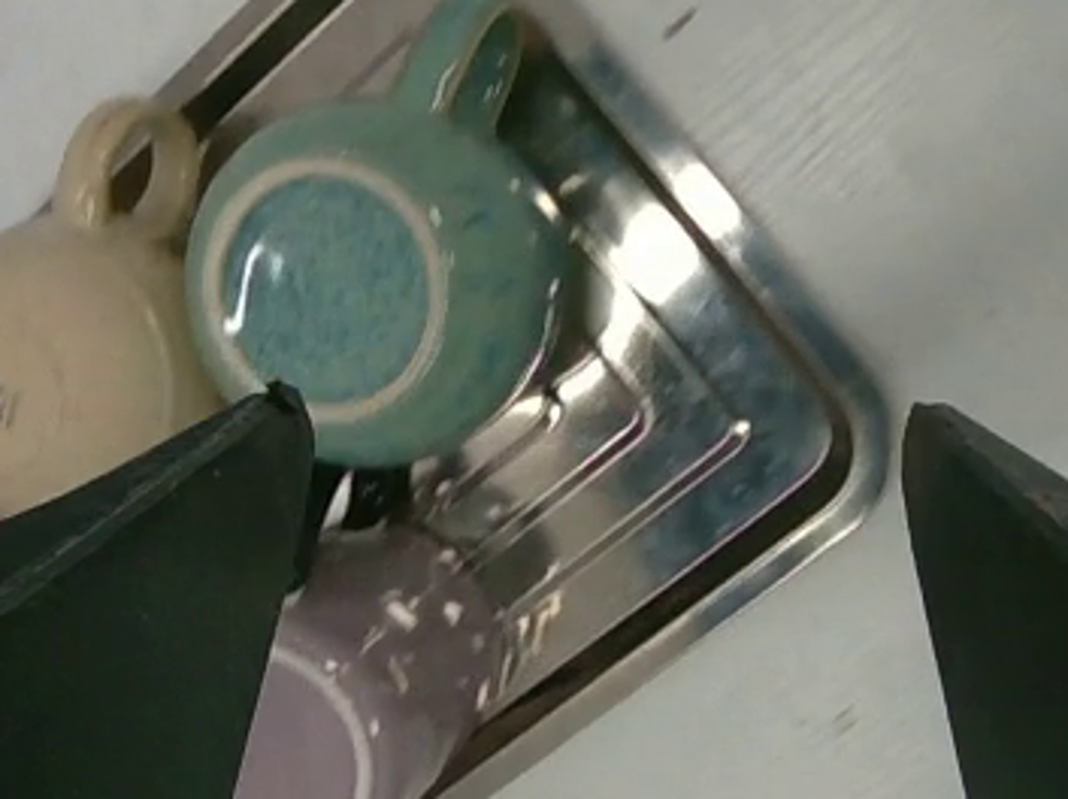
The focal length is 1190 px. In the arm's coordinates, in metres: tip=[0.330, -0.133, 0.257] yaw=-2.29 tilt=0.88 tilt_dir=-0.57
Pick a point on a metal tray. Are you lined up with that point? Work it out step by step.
Metal tray: at (694, 449)
Going straight down, the gripper lands at: (764, 330)
Offset right in the picture ≈ -0.023 m
Offset up in the picture ≈ -0.039 m
Picture right, in the arm's axes = (cos(yaw), sin(yaw)) = (cos(-2.29), sin(-2.29)) = (-0.659, -0.752)
Picture up, in the arm's axes = (-sin(yaw), cos(yaw)) = (0.752, -0.659)
Move = offset right × picture right + offset up × picture up = -0.023 × (-0.659, -0.752) + (-0.039) × (0.752, -0.659) = (-0.014, 0.043) m
New position = tip + move = (0.330, -0.133) + (-0.014, 0.043) = (0.316, -0.090) m
Distance to move = √((-0.014)² + 0.043²) = 0.045 m
Lined up (within 0.02 m)? 0.045 ≥ 0.02, so no
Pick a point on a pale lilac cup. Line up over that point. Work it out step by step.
Pale lilac cup: at (385, 655)
Going straight down, the gripper lands at: (764, 330)
Offset right in the picture ≈ -0.102 m
Offset up in the picture ≈ -0.092 m
Picture right, in the arm's axes = (cos(yaw), sin(yaw)) = (cos(-2.29), sin(-2.29)) = (-0.659, -0.752)
Picture up, in the arm's axes = (-sin(yaw), cos(yaw)) = (0.752, -0.659)
Move = offset right × picture right + offset up × picture up = -0.102 × (-0.659, -0.752) + (-0.092) × (0.752, -0.659) = (-0.002, 0.137) m
New position = tip + move = (0.330, -0.133) + (-0.002, 0.137) = (0.328, 0.004) m
Distance to move = √((-0.002)² + 0.137²) = 0.137 m
Already lined up (within 0.02 m)? 0.137 ≥ 0.02, so no
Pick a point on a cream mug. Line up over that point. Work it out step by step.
Cream mug: at (49, 352)
Going straight down, the gripper lands at: (764, 330)
Offset right in the picture ≈ -0.192 m
Offset up in the picture ≈ -0.005 m
Picture right, in the arm's axes = (cos(yaw), sin(yaw)) = (cos(-2.29), sin(-2.29)) = (-0.659, -0.752)
Picture up, in the arm's axes = (-sin(yaw), cos(yaw)) = (0.752, -0.659)
Move = offset right × picture right + offset up × picture up = -0.192 × (-0.659, -0.752) + (-0.005) × (0.752, -0.659) = (0.123, 0.148) m
New position = tip + move = (0.330, -0.133) + (0.123, 0.148) = (0.453, 0.015) m
Distance to move = √(0.123² + 0.148²) = 0.192 m
Already lined up (within 0.02 m)? 0.192 ≥ 0.02, so no
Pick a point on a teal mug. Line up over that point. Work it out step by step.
Teal mug: at (379, 258)
Going straight down, the gripper lands at: (764, 330)
Offset right in the picture ≈ -0.095 m
Offset up in the picture ≈ 0.022 m
Picture right, in the arm's axes = (cos(yaw), sin(yaw)) = (cos(-2.29), sin(-2.29)) = (-0.659, -0.752)
Picture up, in the arm's axes = (-sin(yaw), cos(yaw)) = (0.752, -0.659)
Move = offset right × picture right + offset up × picture up = -0.095 × (-0.659, -0.752) + 0.022 × (0.752, -0.659) = (0.079, 0.057) m
New position = tip + move = (0.330, -0.133) + (0.079, 0.057) = (0.409, -0.076) m
Distance to move = √(0.079² + 0.057²) = 0.097 m
Already lined up (within 0.02 m)? 0.097 ≥ 0.02, so no
